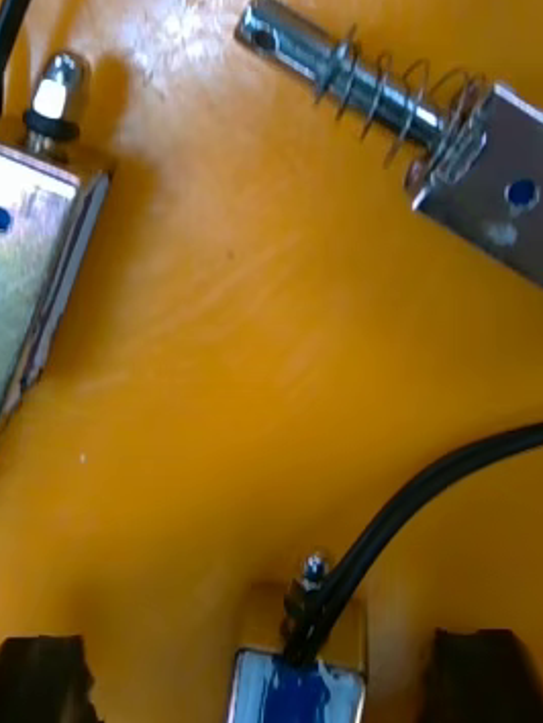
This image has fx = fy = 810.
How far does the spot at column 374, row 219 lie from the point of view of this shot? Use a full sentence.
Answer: The spot at column 374, row 219 appears at a camera distance of 89 mm.
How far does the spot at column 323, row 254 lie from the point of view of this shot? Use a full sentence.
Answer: The spot at column 323, row 254 appears at a camera distance of 91 mm.
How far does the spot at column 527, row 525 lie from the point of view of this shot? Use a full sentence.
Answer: The spot at column 527, row 525 appears at a camera distance of 100 mm.
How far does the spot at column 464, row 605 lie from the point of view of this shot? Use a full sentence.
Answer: The spot at column 464, row 605 appears at a camera distance of 104 mm.
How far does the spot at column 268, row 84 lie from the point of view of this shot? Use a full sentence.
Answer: The spot at column 268, row 84 appears at a camera distance of 85 mm.
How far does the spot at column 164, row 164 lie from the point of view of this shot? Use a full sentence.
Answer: The spot at column 164, row 164 appears at a camera distance of 89 mm.
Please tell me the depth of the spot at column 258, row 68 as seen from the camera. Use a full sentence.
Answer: By my estimate, the spot at column 258, row 68 is 85 mm from the camera.
